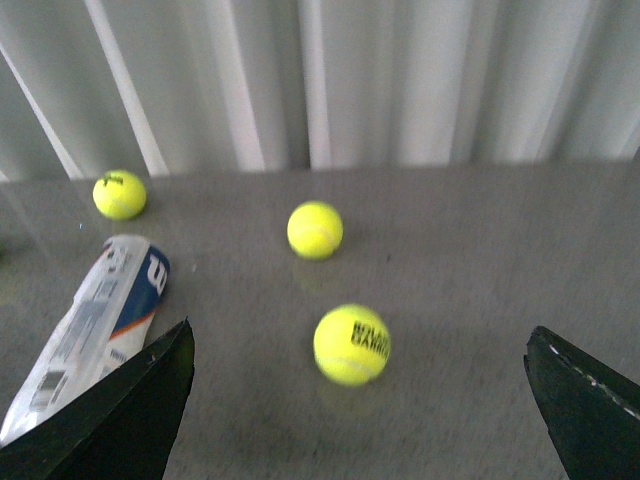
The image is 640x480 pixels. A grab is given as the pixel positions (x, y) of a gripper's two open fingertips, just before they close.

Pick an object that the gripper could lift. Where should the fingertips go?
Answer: [[282, 238], [349, 228]]

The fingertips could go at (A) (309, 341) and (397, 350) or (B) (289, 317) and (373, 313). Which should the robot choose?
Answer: A

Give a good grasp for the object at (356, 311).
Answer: [[302, 347], [401, 348]]

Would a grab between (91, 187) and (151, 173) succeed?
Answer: No

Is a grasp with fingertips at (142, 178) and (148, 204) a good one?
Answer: No

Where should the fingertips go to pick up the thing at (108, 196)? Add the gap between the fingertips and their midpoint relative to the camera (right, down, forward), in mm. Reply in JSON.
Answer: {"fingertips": [[90, 207], [150, 186]], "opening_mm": 85, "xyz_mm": [-288, -69, 573]}

